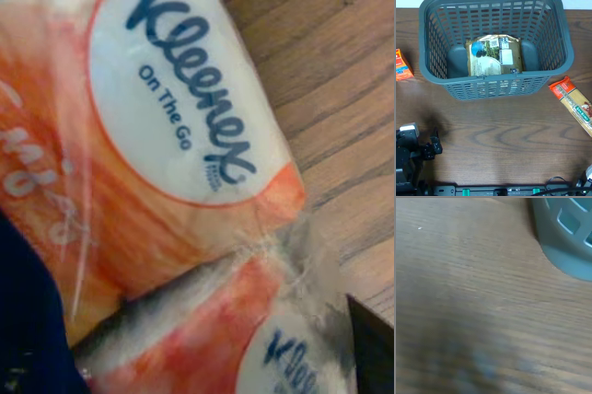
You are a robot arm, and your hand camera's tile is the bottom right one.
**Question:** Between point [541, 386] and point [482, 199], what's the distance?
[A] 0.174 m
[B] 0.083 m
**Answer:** [A]

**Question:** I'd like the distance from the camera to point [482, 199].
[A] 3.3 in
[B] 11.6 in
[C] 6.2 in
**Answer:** [B]

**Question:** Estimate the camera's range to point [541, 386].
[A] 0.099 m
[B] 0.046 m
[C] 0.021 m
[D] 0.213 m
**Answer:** [D]

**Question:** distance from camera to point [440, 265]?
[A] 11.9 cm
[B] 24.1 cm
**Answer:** [B]

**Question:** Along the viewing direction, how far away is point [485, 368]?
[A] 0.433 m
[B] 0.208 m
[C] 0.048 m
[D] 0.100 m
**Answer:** [B]

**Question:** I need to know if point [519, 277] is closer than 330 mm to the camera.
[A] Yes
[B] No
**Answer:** [A]

